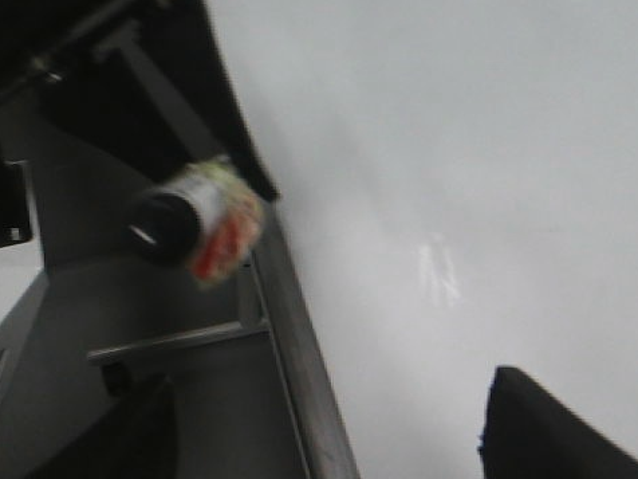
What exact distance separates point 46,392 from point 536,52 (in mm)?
1239

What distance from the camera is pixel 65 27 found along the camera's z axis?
0.624ft

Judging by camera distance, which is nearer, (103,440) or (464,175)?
(103,440)

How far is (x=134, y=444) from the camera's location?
89 mm

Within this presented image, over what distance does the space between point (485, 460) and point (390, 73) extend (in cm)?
30.0

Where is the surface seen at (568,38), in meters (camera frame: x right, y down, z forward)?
(0.121, -0.097, 0.315)

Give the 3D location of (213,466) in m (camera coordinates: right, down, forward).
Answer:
(-0.185, 0.400, 1.171)

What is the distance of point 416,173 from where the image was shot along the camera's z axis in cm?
34.2

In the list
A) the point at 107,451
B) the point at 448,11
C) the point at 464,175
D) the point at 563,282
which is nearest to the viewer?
the point at 107,451

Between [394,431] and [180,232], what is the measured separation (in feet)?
0.623

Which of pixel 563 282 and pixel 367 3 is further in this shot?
pixel 367 3

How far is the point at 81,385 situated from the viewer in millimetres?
1316

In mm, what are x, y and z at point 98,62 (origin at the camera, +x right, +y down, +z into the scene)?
(-66, -53, 201)

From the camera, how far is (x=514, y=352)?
0.278 meters

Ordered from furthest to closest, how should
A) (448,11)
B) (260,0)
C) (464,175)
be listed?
(260,0), (448,11), (464,175)

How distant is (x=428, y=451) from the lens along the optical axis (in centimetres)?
28.5

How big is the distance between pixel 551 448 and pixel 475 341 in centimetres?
20.9

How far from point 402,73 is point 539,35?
79 millimetres

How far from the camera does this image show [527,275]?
0.286 meters

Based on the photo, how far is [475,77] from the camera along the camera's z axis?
342mm

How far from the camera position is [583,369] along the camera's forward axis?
0.849ft

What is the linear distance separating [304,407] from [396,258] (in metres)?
0.086

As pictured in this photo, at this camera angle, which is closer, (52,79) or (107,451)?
(107,451)
